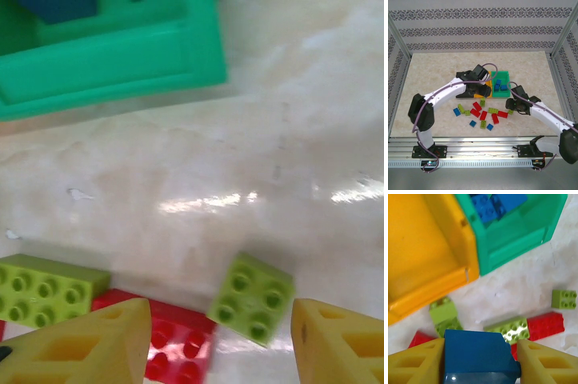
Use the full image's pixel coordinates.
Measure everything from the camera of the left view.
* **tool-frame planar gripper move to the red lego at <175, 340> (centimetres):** 2.2 left; 5.7 down
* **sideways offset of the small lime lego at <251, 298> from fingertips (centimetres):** 1.4 right
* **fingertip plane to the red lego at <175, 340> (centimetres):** 3.8
